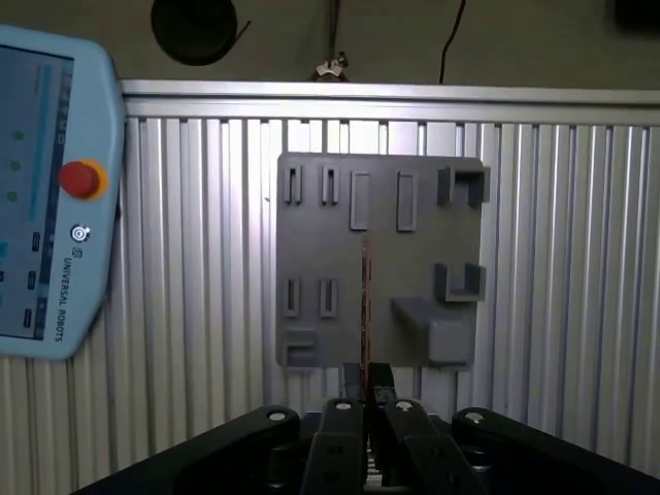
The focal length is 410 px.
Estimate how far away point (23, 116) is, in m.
0.361
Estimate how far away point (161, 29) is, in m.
1.158
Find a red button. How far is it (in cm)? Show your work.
Pixel: (78, 179)
Edges: (71, 195), (86, 165)
Size in pixels = √((86 − 71)² + (195 − 165)²) = 34 px
Physical size ≈ 2.9 cm
Distance from the camera = focal length × physical size ÷ size in pixels = 410 × 2.9 ÷ 34 = 35.0 cm
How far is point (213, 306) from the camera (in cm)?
41.2
